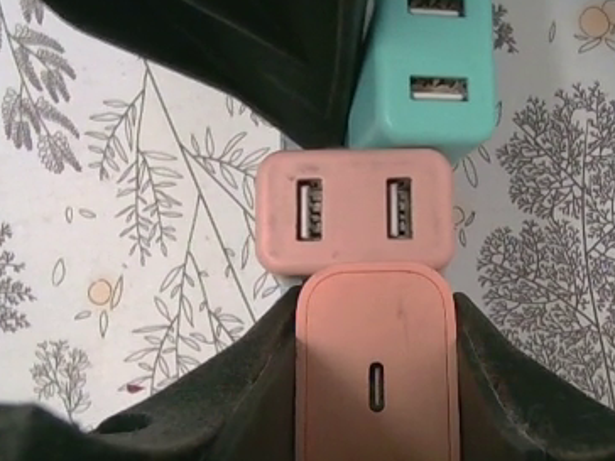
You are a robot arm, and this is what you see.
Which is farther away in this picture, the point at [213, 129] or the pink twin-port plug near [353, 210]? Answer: the point at [213, 129]
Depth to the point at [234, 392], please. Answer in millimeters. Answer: 89 millimeters
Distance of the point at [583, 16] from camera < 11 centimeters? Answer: no
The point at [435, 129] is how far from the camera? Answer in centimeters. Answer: 13.0 centimeters
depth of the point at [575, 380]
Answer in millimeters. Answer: 195 millimeters
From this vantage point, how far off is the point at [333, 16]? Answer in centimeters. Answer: 12.8 centimeters
